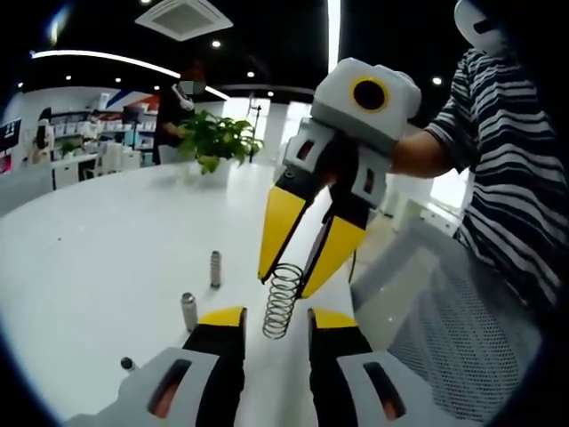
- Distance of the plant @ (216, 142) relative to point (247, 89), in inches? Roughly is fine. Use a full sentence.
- In the real scene, point (247, 89) and the plant @ (216, 142) are separated by 188 in, point to point.
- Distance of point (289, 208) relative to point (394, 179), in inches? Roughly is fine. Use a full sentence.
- In the real scene, point (394, 179) and point (289, 208) are separated by 194 in, point to point.
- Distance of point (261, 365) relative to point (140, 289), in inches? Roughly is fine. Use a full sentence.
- In the real scene, point (140, 289) and point (261, 365) are separated by 7 in, point to point.
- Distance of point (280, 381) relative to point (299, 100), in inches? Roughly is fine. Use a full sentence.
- In the real scene, point (299, 100) and point (280, 381) are separated by 212 in, point to point.
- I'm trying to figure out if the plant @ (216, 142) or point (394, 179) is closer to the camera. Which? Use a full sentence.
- Comparing the plant @ (216, 142) with point (394, 179), the nearer to the camera is the plant @ (216, 142).
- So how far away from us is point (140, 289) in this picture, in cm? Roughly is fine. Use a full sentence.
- Point (140, 289) is at a depth of 19 cm.
